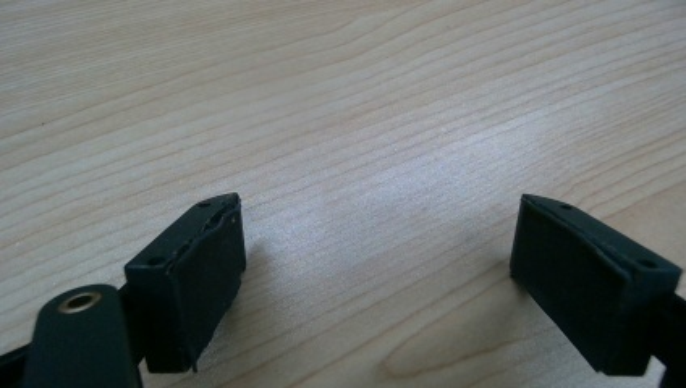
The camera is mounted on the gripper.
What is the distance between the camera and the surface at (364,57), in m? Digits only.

0.144

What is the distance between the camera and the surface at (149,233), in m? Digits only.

0.107

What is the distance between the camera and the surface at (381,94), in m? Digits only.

0.134

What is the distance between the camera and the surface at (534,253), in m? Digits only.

0.078

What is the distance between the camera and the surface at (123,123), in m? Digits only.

0.127

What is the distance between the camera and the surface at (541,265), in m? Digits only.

0.076

